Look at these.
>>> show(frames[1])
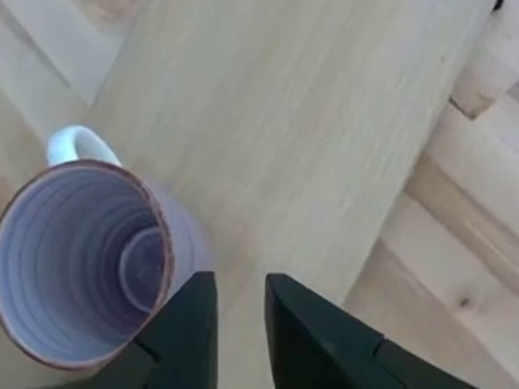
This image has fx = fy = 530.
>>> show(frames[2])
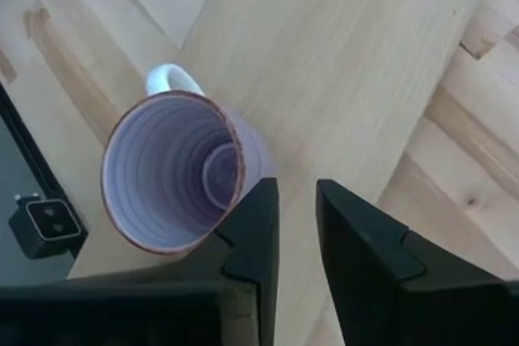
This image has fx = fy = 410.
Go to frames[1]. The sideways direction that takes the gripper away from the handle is right.
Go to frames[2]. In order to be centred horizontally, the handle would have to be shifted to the right.
